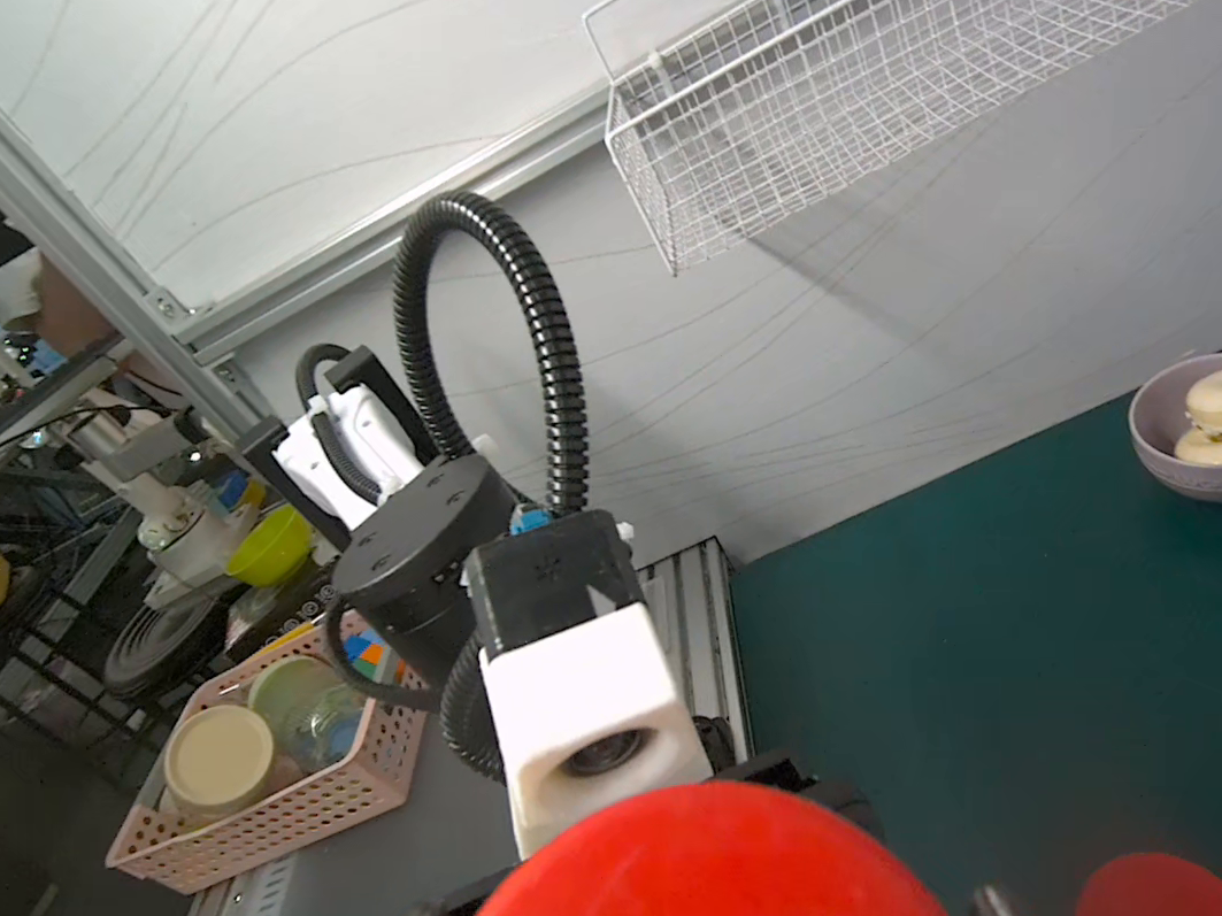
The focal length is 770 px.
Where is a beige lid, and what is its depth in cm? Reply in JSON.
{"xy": [222, 743], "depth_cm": 71.4}
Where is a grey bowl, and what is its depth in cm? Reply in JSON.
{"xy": [1157, 408], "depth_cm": 60.9}
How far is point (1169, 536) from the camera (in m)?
0.59
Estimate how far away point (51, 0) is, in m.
0.53
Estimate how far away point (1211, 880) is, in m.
0.31
